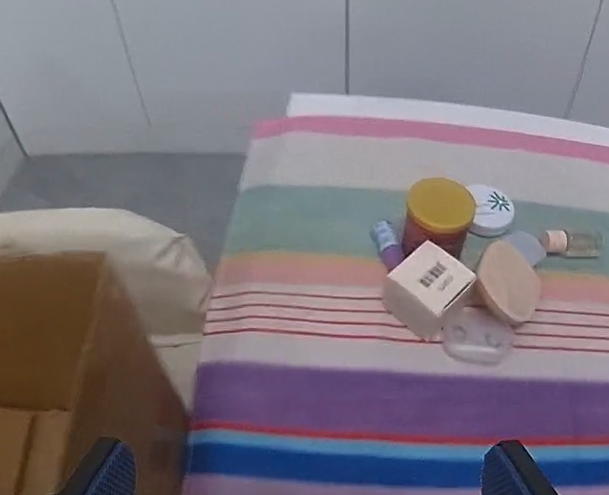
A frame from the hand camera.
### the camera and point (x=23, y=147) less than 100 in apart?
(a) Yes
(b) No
(a) Yes

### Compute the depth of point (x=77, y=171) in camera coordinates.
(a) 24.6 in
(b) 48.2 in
(b) 48.2 in

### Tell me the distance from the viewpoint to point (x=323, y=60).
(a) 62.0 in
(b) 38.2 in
(b) 38.2 in

